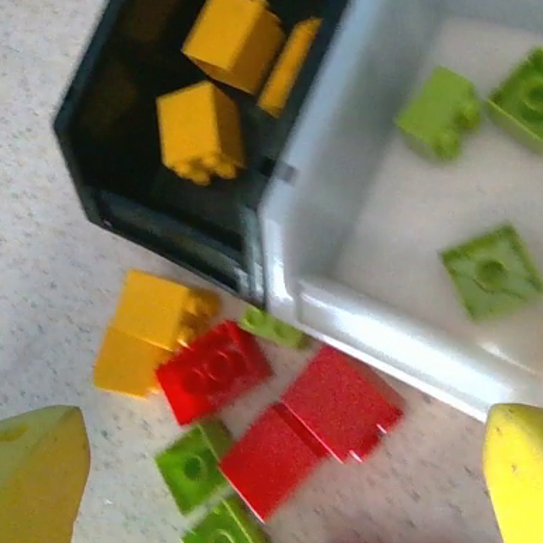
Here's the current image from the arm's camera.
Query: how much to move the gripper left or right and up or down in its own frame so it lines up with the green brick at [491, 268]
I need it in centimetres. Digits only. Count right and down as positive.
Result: [8.8, 4.4]
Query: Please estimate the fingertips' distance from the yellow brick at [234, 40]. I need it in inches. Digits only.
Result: 9.1
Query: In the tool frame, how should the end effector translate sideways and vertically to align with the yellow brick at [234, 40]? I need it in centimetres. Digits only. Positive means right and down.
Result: [-2.3, -3.4]
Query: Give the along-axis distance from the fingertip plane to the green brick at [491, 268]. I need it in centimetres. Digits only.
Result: 13.0
